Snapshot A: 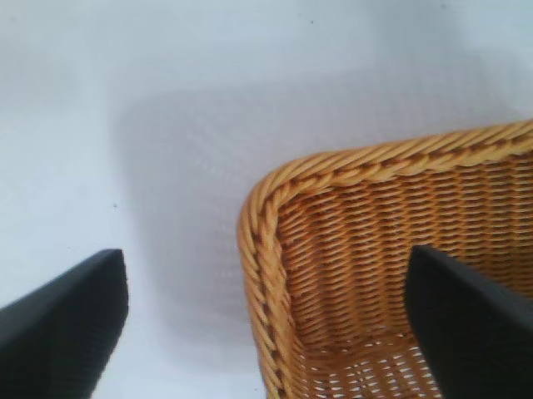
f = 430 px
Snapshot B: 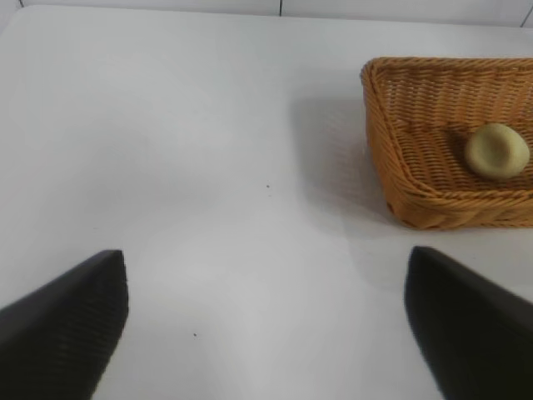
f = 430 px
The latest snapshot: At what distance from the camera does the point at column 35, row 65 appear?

55.9cm

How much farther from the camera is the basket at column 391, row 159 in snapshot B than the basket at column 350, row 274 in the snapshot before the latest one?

7.4cm

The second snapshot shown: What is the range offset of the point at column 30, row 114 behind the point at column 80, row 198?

6.9cm

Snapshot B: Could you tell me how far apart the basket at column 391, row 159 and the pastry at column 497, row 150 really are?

14.8cm

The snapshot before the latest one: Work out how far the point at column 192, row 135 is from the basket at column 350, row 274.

14.3cm

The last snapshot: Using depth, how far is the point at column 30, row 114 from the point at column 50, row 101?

2.8cm

